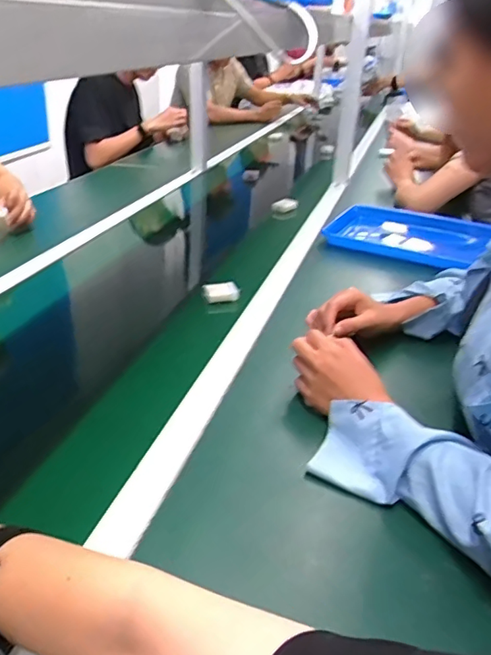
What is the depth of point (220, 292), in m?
0.873
